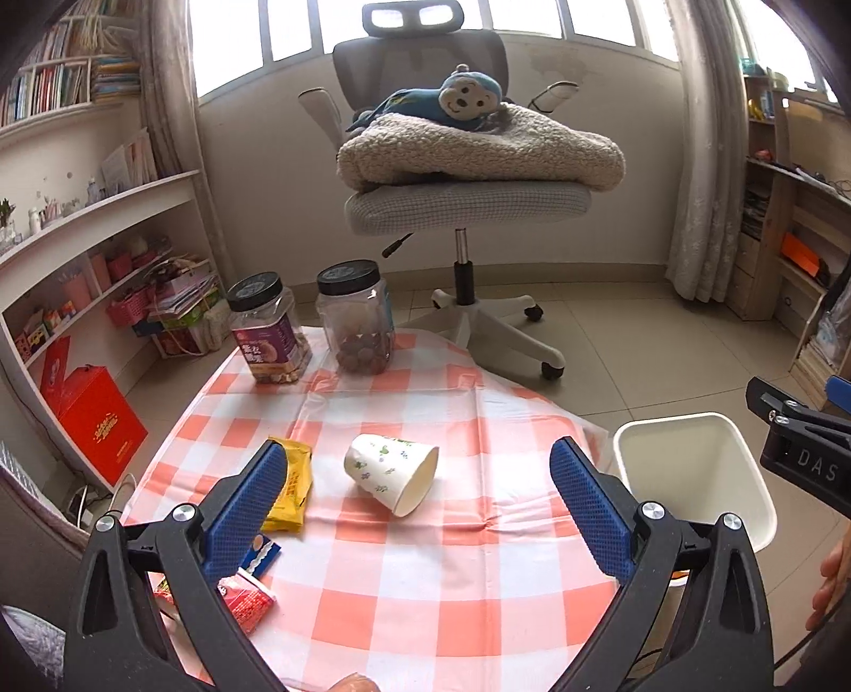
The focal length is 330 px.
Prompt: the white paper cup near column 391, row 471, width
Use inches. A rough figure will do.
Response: 4in or so.

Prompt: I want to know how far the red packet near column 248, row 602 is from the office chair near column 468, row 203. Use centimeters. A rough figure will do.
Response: Just about 59cm.

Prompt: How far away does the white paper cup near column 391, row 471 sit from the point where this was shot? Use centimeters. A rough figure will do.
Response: Around 31cm.

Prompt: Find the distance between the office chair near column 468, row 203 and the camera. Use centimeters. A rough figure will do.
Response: Estimated at 48cm.

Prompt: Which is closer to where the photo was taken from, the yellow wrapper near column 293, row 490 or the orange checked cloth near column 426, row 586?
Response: The orange checked cloth, I think.

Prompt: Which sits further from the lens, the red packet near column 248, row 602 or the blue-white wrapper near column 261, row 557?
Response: My answer is the blue-white wrapper.

